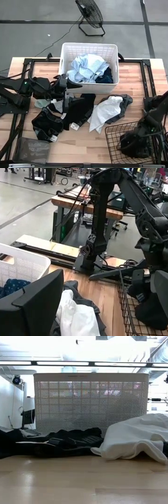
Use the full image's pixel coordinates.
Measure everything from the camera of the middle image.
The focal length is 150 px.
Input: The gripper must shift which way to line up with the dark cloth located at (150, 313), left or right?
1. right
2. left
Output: 1
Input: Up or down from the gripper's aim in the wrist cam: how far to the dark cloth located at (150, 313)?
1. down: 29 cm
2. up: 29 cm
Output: 1
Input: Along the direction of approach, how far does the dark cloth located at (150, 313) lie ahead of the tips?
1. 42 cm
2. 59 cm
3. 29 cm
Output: 3
